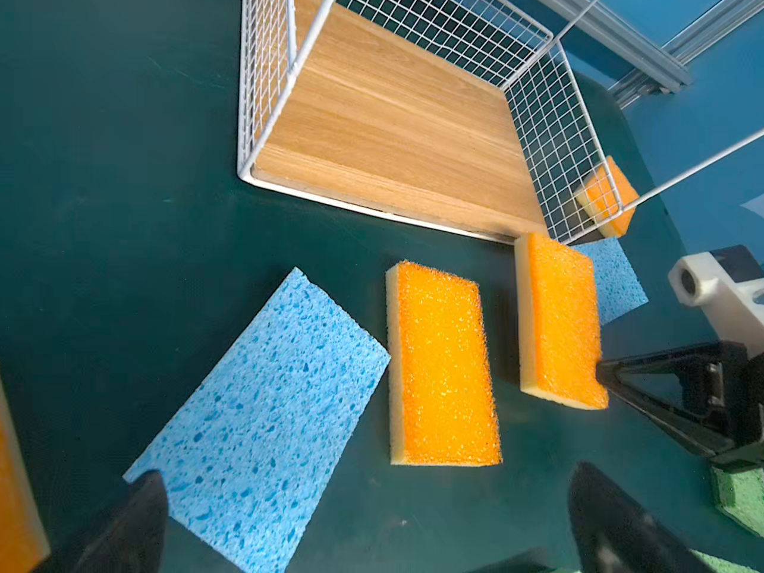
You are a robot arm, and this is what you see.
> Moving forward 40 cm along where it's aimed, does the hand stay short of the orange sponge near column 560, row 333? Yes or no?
No
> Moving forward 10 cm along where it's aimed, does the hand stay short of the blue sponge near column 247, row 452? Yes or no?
No
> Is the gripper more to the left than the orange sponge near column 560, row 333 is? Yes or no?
Yes
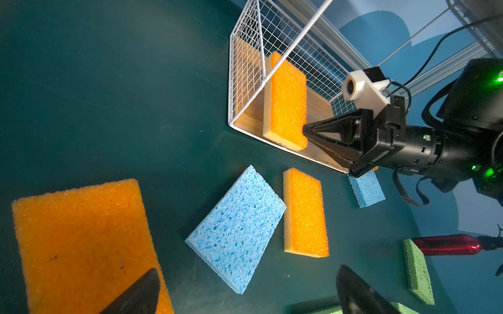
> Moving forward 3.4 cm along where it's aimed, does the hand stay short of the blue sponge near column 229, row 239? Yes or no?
Yes
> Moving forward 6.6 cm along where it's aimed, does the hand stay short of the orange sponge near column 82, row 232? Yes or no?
No
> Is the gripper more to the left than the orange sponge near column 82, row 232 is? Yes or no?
No
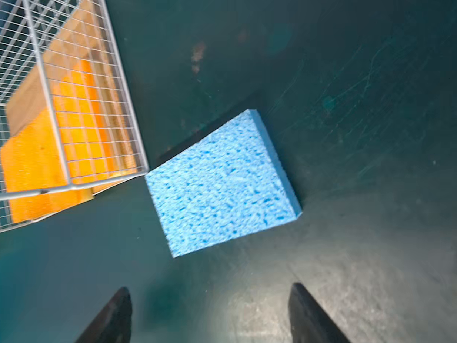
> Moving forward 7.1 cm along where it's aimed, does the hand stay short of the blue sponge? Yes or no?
Yes
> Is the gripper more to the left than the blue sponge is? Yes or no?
Yes
